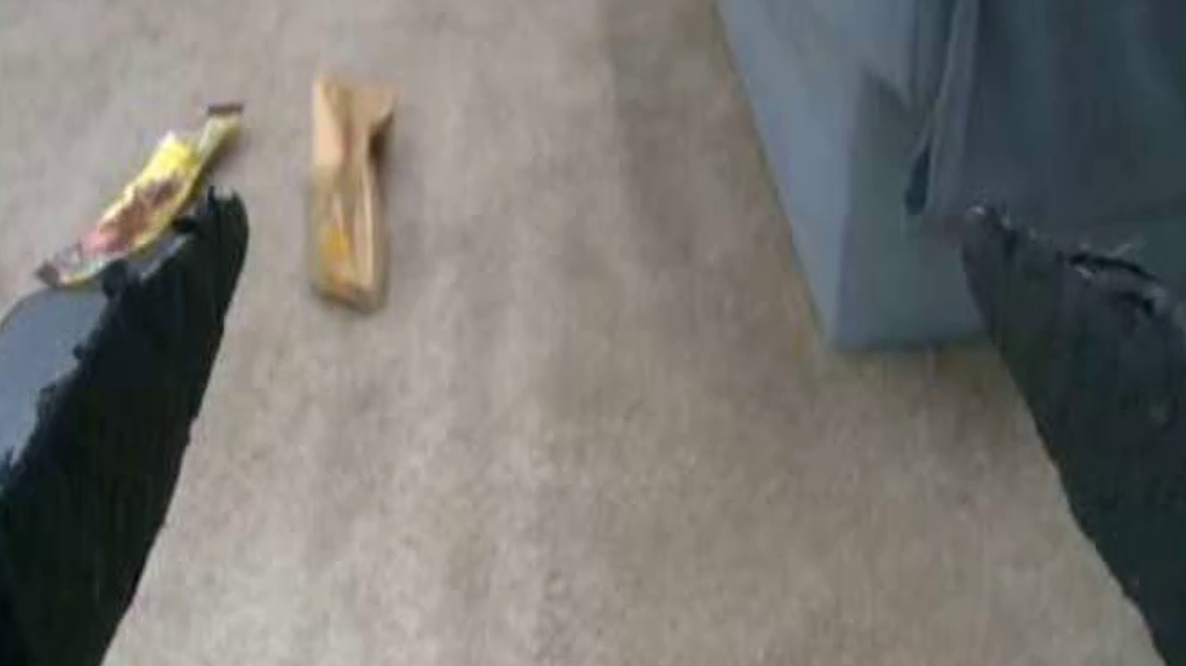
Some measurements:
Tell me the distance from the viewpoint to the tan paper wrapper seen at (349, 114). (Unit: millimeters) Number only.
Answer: 750
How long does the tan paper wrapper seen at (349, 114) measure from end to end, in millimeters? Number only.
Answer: 168
